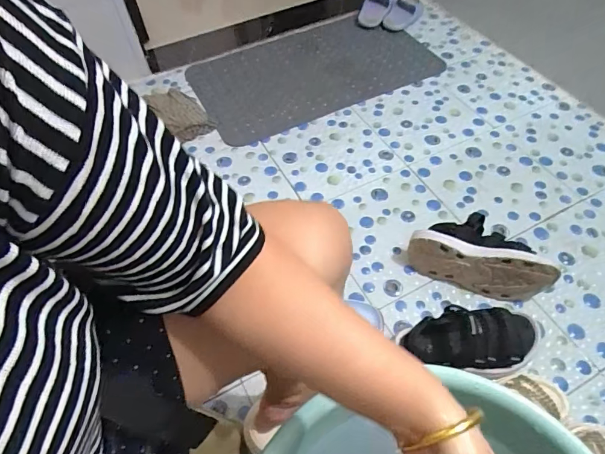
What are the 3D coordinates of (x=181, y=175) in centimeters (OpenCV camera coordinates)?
(-7.1, -3.0, 24.1)

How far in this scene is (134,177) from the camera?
20.3 cm

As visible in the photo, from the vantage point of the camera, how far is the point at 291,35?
4.541 feet

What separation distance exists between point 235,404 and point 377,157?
69.1 cm

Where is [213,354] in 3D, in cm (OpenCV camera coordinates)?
(-8.0, 11.5, 37.0)

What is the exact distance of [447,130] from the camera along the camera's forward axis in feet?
3.770

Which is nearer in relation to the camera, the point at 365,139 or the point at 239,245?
the point at 239,245

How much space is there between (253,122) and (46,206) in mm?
1079

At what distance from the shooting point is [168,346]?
0.344m

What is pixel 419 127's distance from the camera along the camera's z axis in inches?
45.87

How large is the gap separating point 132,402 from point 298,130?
92.5 centimetres

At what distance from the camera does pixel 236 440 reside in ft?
2.134

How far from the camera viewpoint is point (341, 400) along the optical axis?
0.281m

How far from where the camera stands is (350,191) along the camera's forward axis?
1.022m

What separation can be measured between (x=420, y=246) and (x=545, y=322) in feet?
0.932

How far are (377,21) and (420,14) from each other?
0.466 ft

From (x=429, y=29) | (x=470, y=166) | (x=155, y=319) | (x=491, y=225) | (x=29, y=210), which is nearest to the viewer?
(x=29, y=210)

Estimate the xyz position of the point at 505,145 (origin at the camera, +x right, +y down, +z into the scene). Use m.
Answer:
(0.553, -0.220, 1.118)

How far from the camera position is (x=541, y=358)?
0.774 metres

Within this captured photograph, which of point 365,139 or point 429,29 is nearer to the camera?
point 365,139

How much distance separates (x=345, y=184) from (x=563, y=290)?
0.527m

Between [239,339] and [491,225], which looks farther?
[491,225]

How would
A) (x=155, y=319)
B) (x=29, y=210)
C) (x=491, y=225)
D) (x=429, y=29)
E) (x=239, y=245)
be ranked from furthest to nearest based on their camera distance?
(x=429, y=29), (x=491, y=225), (x=155, y=319), (x=239, y=245), (x=29, y=210)
